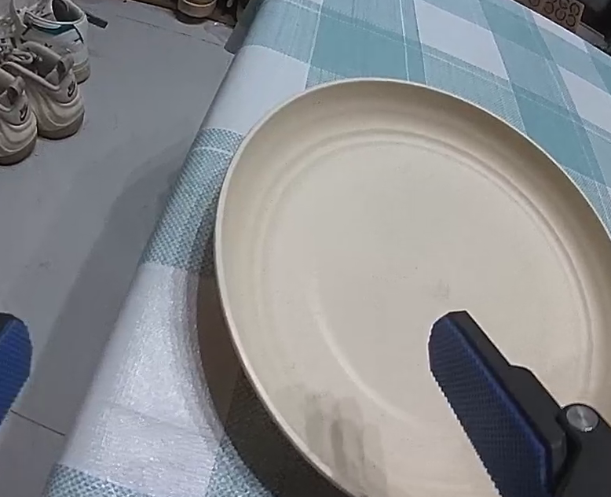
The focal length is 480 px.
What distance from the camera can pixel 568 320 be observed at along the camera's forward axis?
203 millimetres

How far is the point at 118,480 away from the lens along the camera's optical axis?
0.12 m

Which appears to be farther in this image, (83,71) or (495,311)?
(83,71)

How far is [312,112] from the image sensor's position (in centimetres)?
19.7

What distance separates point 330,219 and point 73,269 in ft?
1.71

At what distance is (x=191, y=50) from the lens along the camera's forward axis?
90.4 centimetres

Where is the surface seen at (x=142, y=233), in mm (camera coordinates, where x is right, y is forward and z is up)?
(-233, 665, 18)

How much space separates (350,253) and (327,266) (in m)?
0.01

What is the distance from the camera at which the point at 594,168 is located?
0.977ft

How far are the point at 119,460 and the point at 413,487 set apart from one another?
3.54 inches

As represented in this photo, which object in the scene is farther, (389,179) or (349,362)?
(389,179)

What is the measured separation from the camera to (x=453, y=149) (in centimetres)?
23.0

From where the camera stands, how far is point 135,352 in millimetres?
144

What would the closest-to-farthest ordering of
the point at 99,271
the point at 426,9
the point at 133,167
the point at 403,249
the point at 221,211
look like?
1. the point at 221,211
2. the point at 403,249
3. the point at 426,9
4. the point at 99,271
5. the point at 133,167

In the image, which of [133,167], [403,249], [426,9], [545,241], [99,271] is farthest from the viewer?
[133,167]

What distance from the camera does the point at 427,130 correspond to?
0.23 meters

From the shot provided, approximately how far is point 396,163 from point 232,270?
102 mm

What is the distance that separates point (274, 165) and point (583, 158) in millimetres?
244

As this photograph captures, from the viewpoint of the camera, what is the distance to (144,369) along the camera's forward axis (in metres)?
0.14

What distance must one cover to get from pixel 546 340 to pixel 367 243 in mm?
96

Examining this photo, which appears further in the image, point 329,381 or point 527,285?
point 527,285

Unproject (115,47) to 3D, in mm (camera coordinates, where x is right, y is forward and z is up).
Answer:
(-372, 842, 395)

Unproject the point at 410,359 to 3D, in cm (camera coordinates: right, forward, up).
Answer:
(3.9, 17.2, -4.1)
